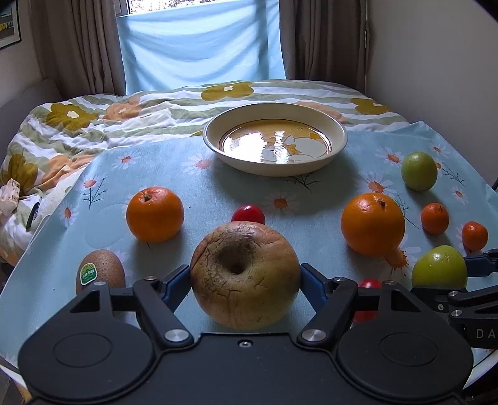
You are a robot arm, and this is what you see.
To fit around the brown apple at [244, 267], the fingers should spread 0.063 metres.
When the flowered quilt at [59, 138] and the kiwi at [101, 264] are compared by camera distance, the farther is the flowered quilt.
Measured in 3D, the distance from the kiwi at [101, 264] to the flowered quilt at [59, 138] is 1.062 metres.
